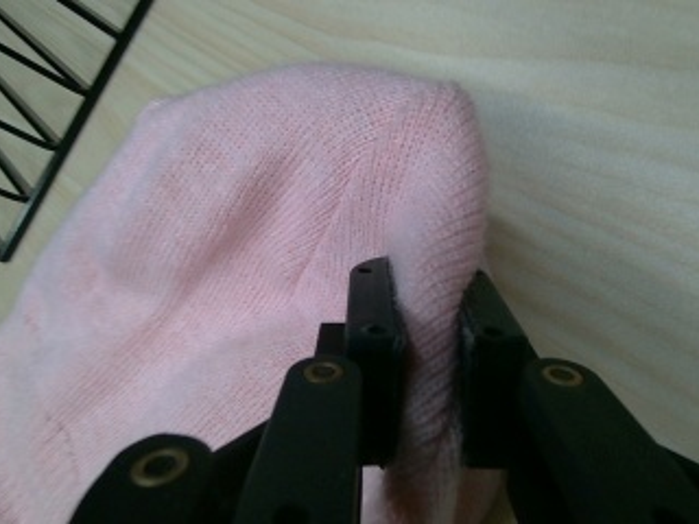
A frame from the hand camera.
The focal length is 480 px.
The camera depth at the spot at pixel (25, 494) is 6.0 inches.
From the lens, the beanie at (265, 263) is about 4.4 inches away.
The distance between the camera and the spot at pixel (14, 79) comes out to 11.0 inches.
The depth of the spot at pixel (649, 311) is 4.3 inches.
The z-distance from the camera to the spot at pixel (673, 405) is 4.1 inches.
